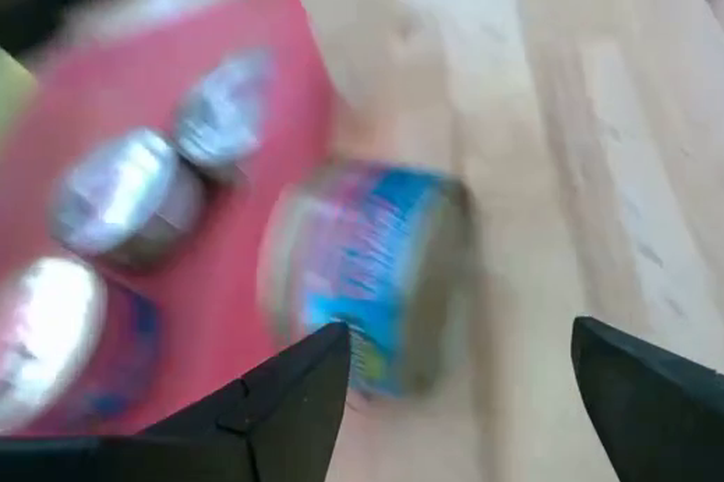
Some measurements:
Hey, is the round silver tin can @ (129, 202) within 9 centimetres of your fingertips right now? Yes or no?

no

